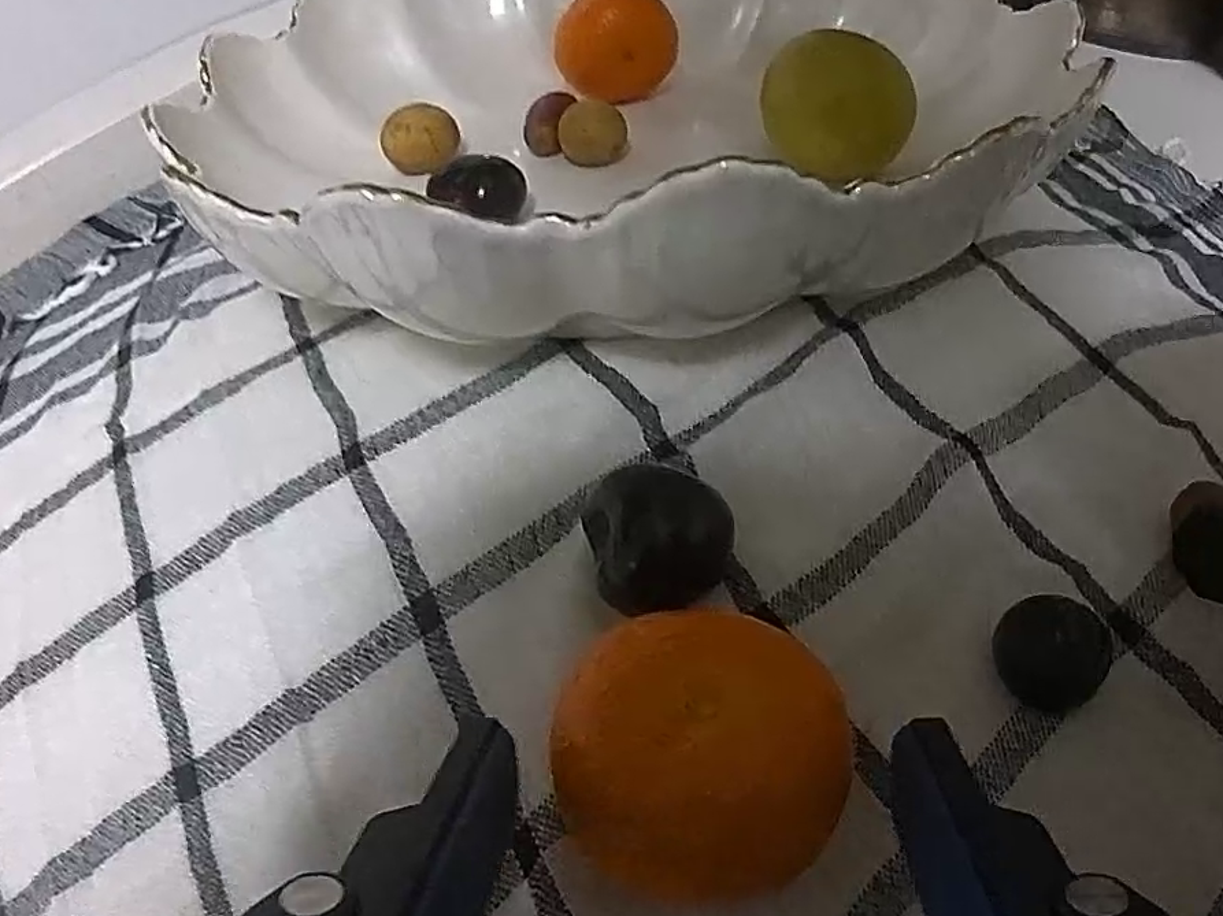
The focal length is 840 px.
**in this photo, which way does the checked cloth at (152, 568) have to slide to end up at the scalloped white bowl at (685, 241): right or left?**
right

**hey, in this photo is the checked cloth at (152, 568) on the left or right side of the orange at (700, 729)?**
left

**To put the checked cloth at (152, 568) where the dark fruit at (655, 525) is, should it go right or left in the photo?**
right

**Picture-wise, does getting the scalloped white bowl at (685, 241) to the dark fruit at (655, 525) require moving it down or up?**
down

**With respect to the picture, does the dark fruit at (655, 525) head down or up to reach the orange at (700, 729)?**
down

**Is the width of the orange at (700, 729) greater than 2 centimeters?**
Yes

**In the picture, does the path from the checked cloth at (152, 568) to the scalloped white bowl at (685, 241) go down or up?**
up

